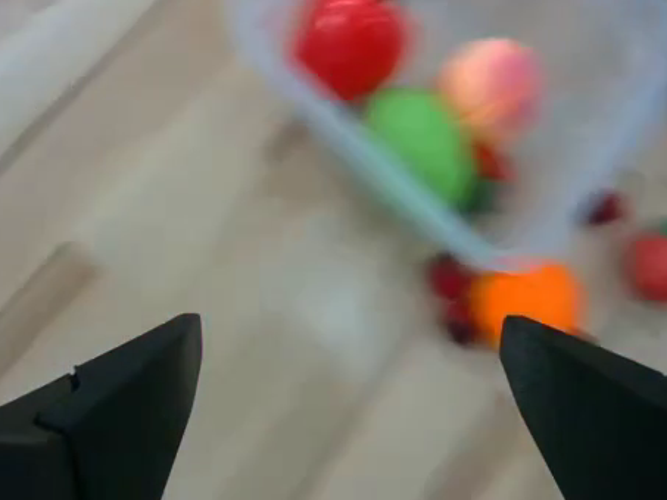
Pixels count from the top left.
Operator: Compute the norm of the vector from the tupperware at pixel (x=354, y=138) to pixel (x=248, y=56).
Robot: 10.5 centimeters.
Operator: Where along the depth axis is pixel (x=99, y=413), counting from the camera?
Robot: 6.2 centimeters.
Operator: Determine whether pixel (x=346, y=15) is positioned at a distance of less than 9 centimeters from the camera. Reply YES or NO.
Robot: NO.
